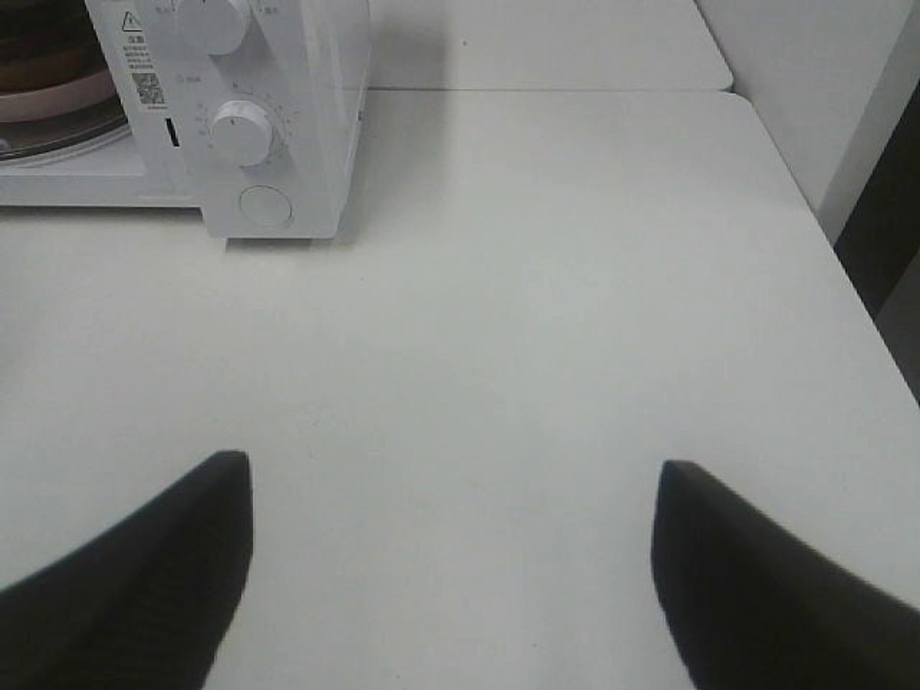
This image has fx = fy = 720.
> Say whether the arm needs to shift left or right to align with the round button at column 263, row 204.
Left, as far as I can tell.
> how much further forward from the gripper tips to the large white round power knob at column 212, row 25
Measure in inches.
Roughly 12.8 in.
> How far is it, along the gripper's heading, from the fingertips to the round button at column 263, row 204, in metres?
0.393 m ahead.
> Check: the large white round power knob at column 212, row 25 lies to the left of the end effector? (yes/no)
Yes
